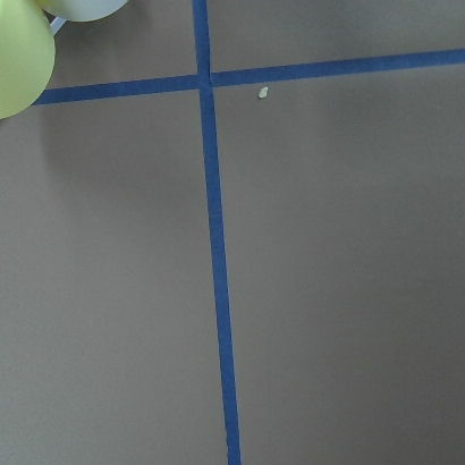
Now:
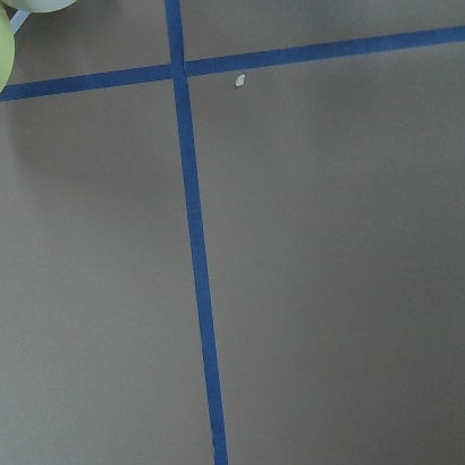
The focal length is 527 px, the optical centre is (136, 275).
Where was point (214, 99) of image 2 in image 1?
[238, 109]
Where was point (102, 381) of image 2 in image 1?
[120, 378]
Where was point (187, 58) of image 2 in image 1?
[213, 70]
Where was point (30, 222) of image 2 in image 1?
[56, 222]
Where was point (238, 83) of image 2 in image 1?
[261, 95]
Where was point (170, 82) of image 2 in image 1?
[196, 91]
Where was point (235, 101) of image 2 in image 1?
[258, 112]
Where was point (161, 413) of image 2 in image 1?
[177, 411]
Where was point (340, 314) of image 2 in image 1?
[354, 320]
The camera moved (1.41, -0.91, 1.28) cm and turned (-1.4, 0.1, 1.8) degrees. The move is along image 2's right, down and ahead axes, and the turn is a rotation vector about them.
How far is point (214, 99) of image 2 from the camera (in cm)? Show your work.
In image 1: (238, 109)
Lens distortion: small
Corrected for the turn = (238, 109) rotated by (1.4, -0.1, -1.8) degrees = (232, 92)
Shift in x = 232 − 214 = 18 px
Pixels from centre = 232 − 136 = 96 px
Depth = (focal length × move right − pixels from centre × move ahead) / shift = (527 × 1.41 − 96 × 1.28) / 18 = (743.07 − 122.88) / 18 = 620.19 / 18 = 34.5 cm
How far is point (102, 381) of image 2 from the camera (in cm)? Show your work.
In image 1: (120, 378)
Lens distortion: small
Corrected for the turn = (120, 378) rotated by (1.4, -0.1, -1.8) degrees = (122, 365)
Shift in x = 122 − 102 = 20 px
Pixels from centre = 122 − 136 = -14 px
Depth = (focal length × move right − pixels from centre × move ahead) / shift = (527 × 1.41 − (-14) × 1.28) / 20 = (743.07 − (-17.92)) / 20 = 760.99 / 20 = 38.0 cm
